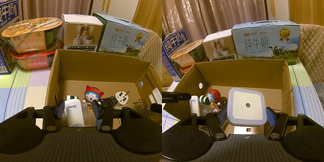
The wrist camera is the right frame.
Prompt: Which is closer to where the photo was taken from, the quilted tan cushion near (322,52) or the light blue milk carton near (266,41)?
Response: the light blue milk carton

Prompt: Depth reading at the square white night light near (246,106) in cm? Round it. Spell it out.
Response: twelve centimetres

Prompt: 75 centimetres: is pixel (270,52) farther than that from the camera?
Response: nope

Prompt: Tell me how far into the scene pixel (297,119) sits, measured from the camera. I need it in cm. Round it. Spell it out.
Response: seven centimetres

